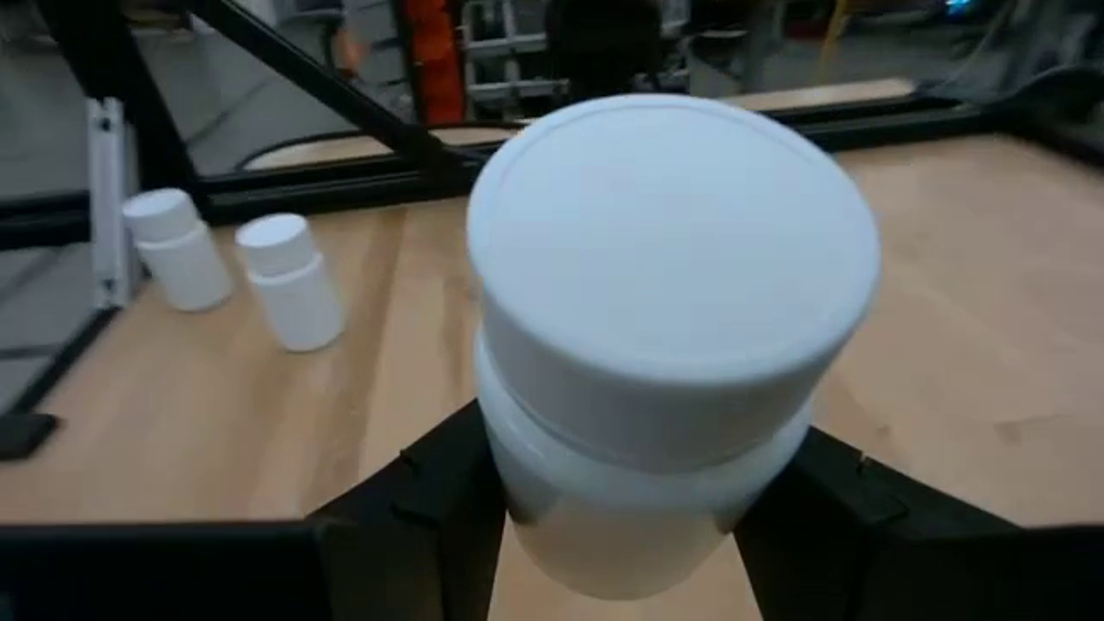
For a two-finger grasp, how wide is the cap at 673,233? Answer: about 1.6 inches
